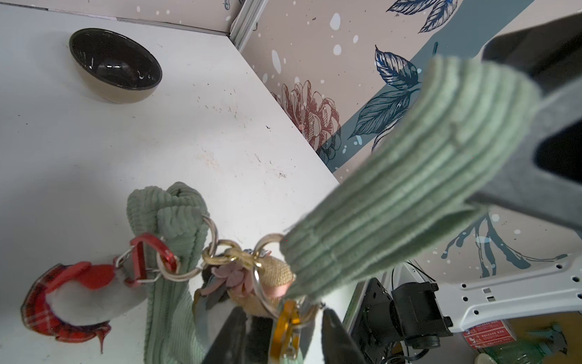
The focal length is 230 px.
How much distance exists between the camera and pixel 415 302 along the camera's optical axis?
1.260 ft

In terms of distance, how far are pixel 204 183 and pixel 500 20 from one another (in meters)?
0.64

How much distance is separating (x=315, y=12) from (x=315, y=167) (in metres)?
0.39

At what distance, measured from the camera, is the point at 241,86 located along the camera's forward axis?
2.016 feet

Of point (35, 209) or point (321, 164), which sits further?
point (321, 164)

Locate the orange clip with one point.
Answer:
(283,333)

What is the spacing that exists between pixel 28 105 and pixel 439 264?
3.029ft

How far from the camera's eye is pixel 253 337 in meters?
0.12

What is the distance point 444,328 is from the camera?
0.35 meters

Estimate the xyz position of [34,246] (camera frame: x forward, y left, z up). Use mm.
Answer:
(232, 264, -62)

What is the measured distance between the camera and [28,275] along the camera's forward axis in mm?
220

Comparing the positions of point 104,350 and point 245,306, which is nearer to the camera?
point 245,306

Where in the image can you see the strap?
(407, 162)

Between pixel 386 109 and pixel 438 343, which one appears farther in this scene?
pixel 386 109

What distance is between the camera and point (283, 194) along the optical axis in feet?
1.67

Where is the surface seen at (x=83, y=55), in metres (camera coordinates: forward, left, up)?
(0.323, 0.292, 0.167)

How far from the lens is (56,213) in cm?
25.7

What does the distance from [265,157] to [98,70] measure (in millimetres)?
315

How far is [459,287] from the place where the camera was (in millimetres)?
365
